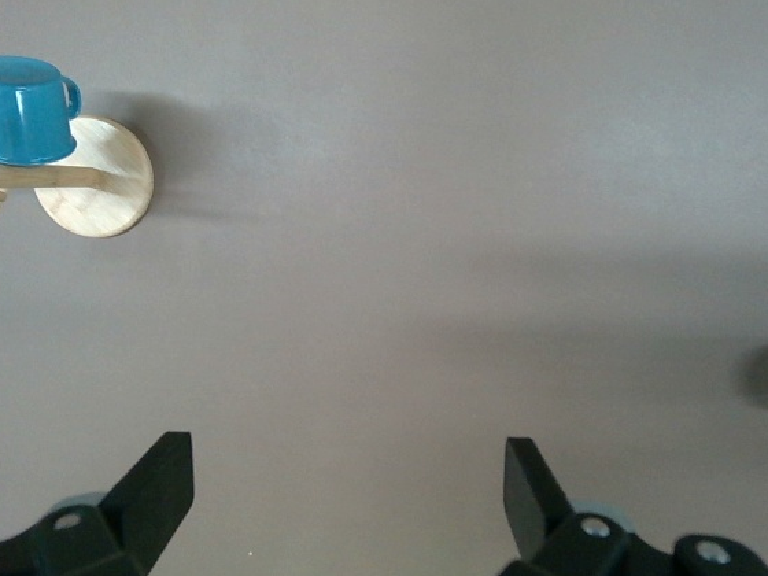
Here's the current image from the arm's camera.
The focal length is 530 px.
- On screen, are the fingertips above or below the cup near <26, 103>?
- In the picture, the fingertips are below the cup near <26, 103>.
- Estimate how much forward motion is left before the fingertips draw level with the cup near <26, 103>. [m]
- Looks like 0.275 m.
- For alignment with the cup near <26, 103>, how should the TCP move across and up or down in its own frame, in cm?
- The gripper should go 27.7 cm left and 17.0 cm up.
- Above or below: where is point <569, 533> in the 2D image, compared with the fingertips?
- Point <569, 533> appears below the fingertips in the 2D image.
